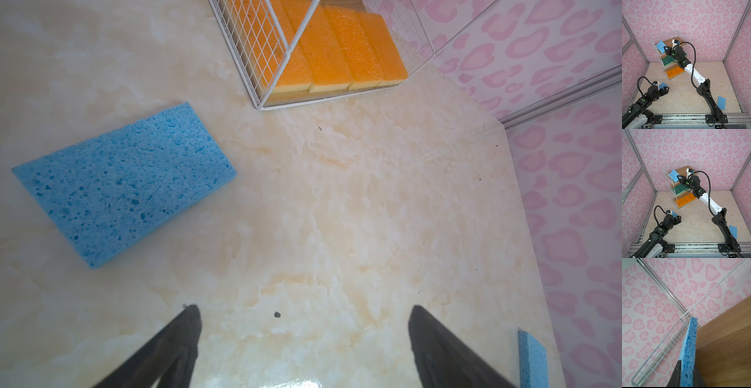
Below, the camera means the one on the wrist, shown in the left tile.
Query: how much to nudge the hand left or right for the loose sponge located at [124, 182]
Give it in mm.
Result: Left: 133 millimeters
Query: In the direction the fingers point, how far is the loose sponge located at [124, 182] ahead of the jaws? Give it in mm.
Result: Approx. 90 millimeters
